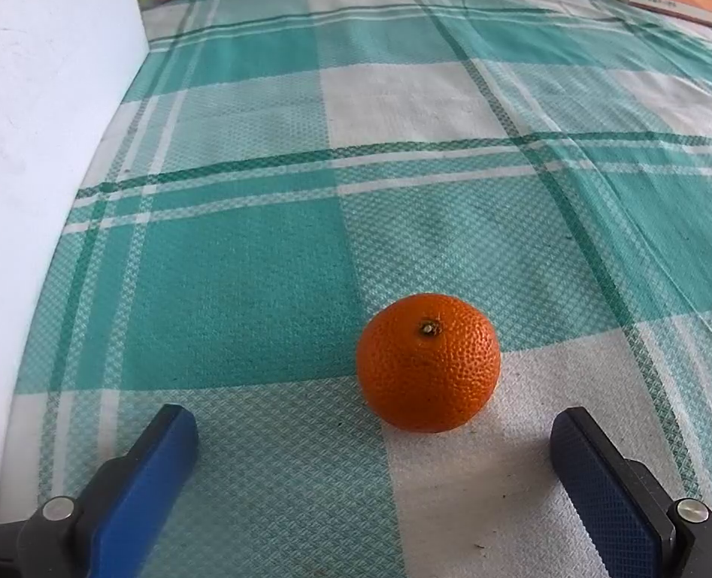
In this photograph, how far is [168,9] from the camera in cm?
32.4

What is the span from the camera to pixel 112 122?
0.700ft

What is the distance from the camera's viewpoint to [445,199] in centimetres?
16.3

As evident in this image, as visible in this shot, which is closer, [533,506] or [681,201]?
[533,506]

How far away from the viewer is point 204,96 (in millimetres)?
219

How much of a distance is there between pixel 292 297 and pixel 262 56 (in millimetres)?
177

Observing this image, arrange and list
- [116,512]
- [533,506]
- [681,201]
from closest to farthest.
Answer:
1. [116,512]
2. [533,506]
3. [681,201]

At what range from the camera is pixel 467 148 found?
0.601 feet

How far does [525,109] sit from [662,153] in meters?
0.07

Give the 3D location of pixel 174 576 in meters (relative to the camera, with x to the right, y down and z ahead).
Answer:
(-0.045, 0.070, 0.092)

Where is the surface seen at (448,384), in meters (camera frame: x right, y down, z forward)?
(0.020, 0.021, 0.098)

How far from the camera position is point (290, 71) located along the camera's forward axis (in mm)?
230

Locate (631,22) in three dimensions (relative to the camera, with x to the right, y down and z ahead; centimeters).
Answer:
(23.7, -23.2, 30.2)

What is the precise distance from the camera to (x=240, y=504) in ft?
0.34

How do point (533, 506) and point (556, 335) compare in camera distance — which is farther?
point (556, 335)

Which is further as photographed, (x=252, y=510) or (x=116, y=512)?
(x=252, y=510)

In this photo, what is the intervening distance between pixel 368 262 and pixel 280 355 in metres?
0.04

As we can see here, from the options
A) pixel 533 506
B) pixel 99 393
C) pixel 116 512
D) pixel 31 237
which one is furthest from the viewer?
pixel 31 237

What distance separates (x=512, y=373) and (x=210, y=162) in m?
0.14

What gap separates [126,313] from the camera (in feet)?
0.46

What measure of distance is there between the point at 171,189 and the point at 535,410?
0.15 metres

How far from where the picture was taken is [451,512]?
100 millimetres

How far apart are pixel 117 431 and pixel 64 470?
0.86 inches
